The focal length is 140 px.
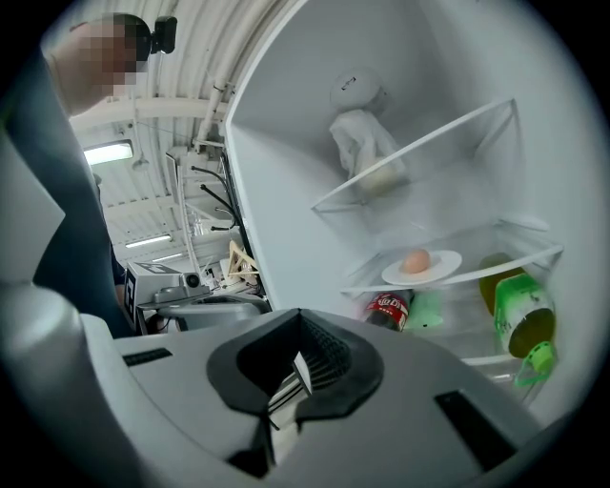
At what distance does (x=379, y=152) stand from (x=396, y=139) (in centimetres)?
19.1

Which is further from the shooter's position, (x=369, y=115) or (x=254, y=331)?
(x=369, y=115)

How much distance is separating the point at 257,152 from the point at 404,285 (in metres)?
0.377

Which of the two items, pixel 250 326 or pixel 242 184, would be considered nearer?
pixel 250 326

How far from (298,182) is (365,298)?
347 millimetres

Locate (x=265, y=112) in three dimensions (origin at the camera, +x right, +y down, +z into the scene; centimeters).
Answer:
(-8.5, -27.5, 24.0)

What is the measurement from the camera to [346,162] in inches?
13.76

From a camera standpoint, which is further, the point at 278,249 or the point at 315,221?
the point at 315,221

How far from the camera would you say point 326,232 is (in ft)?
1.097

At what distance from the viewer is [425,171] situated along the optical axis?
330mm

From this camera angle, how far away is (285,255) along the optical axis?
25.2 cm

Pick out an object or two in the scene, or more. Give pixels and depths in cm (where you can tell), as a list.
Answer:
- white bag (367,144): 27.9 cm
- plate (442,264)

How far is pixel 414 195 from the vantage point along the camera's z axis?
374 mm

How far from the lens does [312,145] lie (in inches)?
14.62

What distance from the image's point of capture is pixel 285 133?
30.9cm

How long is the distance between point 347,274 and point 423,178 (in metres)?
0.372

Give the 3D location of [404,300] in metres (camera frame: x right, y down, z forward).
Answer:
(0.250, 0.148, 0.306)

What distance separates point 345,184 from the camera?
241 millimetres
